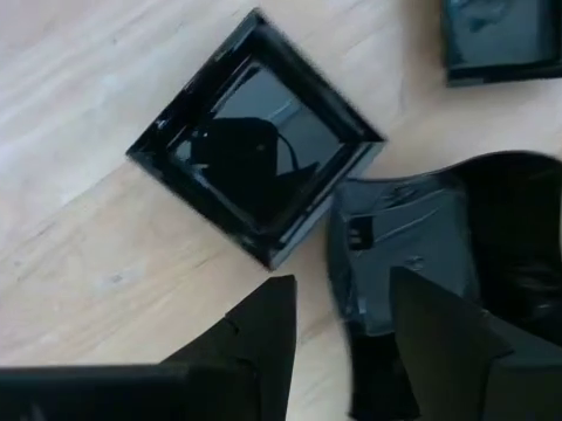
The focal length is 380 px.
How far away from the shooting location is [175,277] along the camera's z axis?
14.4 cm

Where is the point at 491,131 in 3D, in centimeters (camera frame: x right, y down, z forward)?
(8.9, -3.3, 15.5)

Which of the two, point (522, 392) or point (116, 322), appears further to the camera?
point (116, 322)

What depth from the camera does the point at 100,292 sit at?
0.141 metres

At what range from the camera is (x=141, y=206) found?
13.9 centimetres

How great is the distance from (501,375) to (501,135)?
0.435ft

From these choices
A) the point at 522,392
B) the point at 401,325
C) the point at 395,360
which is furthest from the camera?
the point at 395,360

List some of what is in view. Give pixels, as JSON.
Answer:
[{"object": "wavy-rimmed plate", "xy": [465, 244]}, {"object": "larger square plate", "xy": [254, 152]}]

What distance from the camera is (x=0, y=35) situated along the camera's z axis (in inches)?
4.96

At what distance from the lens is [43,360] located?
0.141m

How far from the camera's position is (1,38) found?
0.126 meters

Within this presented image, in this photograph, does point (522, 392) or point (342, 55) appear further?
point (342, 55)

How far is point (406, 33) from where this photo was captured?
0.473 ft

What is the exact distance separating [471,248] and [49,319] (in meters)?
0.164

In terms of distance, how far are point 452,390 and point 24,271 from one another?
5.49 inches

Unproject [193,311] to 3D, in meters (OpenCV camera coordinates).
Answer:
(-0.033, 0.039, 0.146)

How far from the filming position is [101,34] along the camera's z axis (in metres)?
0.130

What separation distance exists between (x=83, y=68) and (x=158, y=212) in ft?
0.176
